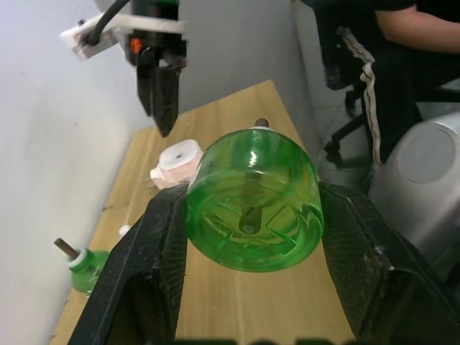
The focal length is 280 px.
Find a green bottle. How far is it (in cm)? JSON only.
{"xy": [251, 198], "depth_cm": 8.2}
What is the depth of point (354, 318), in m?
0.067
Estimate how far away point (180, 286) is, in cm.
8.0
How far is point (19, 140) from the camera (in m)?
0.319
